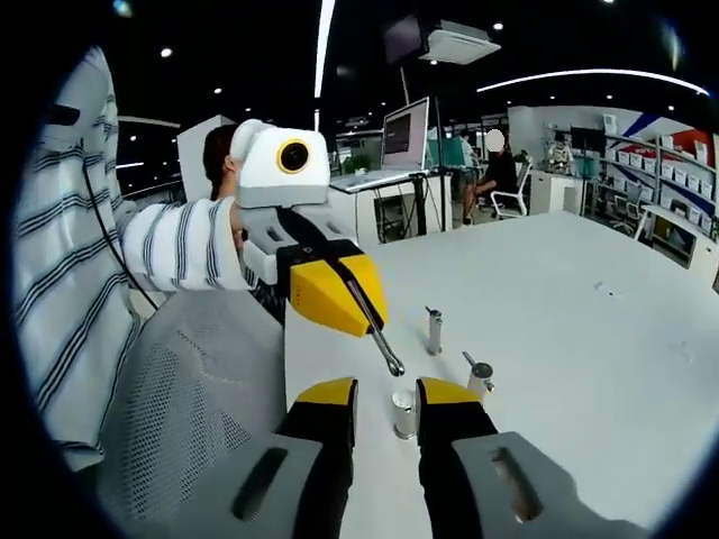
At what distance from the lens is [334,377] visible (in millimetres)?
271

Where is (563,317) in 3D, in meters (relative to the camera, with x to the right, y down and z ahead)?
(0.300, 0.068, 0.286)

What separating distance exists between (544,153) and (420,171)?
527.8cm

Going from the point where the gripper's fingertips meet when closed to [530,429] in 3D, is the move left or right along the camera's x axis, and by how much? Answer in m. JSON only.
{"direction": "right", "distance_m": 0.151}

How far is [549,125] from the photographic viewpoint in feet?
11.229

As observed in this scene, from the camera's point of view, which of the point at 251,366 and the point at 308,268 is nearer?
the point at 308,268

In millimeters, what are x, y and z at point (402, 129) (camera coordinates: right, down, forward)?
(99, -512, 727)

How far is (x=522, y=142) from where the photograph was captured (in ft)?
13.510

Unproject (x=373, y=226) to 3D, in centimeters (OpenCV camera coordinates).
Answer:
(-1.0, -42.2, 205.5)

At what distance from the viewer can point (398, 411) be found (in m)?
0.167

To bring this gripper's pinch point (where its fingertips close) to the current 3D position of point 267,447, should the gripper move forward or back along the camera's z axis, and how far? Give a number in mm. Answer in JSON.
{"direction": "back", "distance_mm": 71}

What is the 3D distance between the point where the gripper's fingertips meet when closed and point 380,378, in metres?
0.149

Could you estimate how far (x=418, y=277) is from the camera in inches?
18.14

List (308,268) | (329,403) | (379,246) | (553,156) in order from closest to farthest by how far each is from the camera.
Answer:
(329,403) < (308,268) < (379,246) < (553,156)

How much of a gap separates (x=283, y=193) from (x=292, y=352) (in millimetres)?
234

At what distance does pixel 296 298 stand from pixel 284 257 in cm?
2.3

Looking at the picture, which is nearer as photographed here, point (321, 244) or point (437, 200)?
point (321, 244)

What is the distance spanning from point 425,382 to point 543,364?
231 mm

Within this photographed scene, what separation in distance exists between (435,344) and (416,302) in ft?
0.393

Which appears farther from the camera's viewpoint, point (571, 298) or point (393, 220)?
point (393, 220)

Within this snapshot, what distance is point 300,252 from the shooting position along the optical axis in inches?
5.06

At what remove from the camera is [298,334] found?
0.352 meters

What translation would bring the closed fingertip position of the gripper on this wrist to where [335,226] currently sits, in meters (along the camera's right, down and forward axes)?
(-0.033, -0.098, 0.049)

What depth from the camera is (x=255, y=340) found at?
0.997 feet

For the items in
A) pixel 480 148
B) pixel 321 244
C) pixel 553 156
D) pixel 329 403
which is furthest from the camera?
pixel 480 148

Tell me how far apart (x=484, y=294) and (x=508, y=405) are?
0.218 meters

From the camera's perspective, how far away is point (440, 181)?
184.8 centimetres
